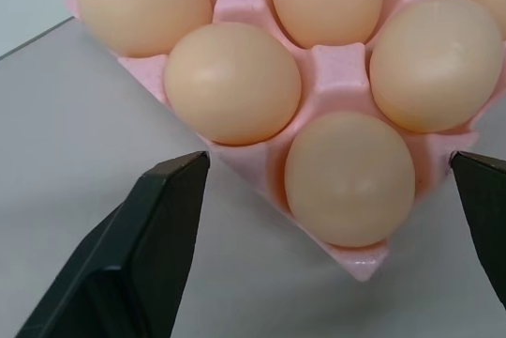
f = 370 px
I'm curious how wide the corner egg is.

roughly 3.4 cm

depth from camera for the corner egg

About 9.1 cm.

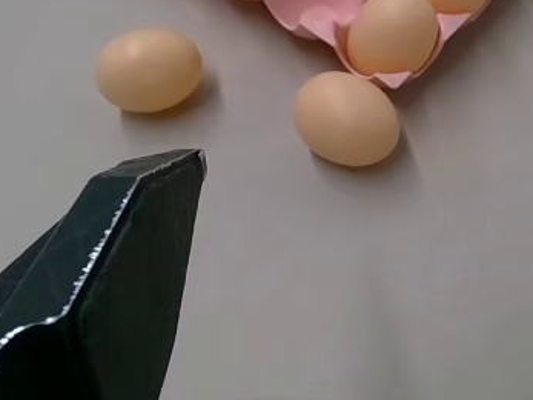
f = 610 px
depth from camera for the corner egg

About 25.1 cm.

